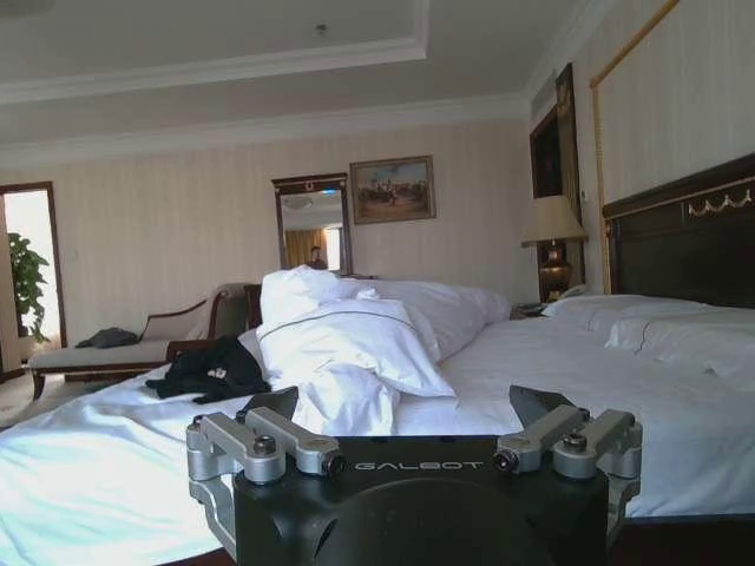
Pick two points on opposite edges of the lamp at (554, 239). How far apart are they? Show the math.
True span ≈ 56.3 cm
Edge pixels: (535, 200), (572, 275)
Span in pixels = sqrt((572 - 535)^2 + (275 - 200)^2) = 84 px
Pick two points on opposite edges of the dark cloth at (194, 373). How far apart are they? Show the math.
True span ≈ 28.9 cm
Edge pixels: (146, 383), (256, 362)
Span in pixels = sqrt((256 - 146)^2 + (383 - 362)^2) = 112 px
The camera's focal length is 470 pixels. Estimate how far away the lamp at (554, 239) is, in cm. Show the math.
Depth = focal length * true span / span in pixels = 470 * 56.3 / 84 = 315.0 cm
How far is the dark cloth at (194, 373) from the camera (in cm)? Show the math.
Depth = focal length * true span / span in pixels = 470 * 28.9 / 112 = 121.3 cm
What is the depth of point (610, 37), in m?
2.580
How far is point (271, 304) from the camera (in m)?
1.225
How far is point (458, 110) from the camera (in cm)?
437.1
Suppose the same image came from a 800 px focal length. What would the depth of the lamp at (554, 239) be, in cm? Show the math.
Depth = focal length * true span / span in pixels = 800 * 56.3 / 84 = 536.2 cm
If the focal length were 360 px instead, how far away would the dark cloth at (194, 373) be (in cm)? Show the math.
Depth = focal length * true span / span in pixels = 360 * 28.9 / 112 = 92.9 cm
